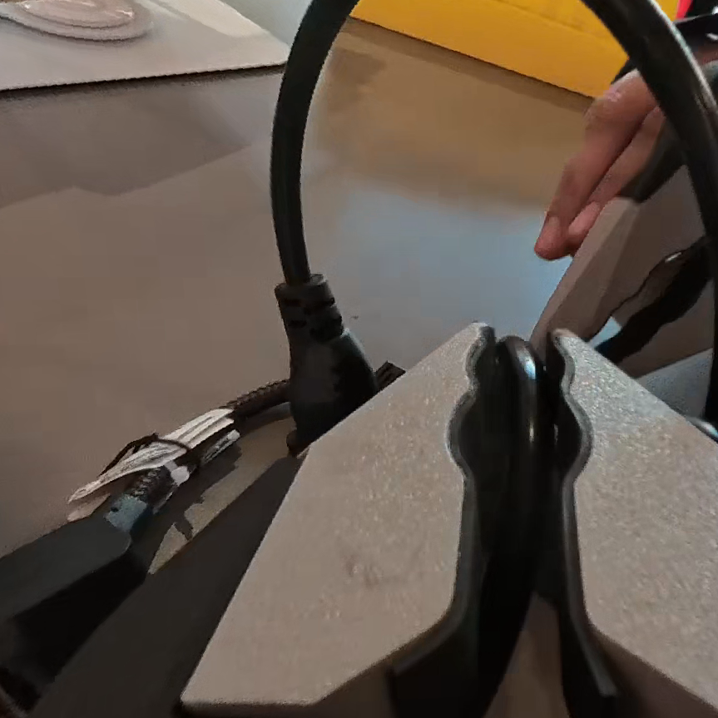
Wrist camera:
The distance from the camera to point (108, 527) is 18.7 centimeters.
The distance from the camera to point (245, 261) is 33.4 centimeters.
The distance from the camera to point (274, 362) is 28.7 centimeters.
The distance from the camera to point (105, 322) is 29.4 centimeters.
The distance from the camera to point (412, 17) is 58.8 centimeters.
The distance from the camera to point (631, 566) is 7.2 centimeters.
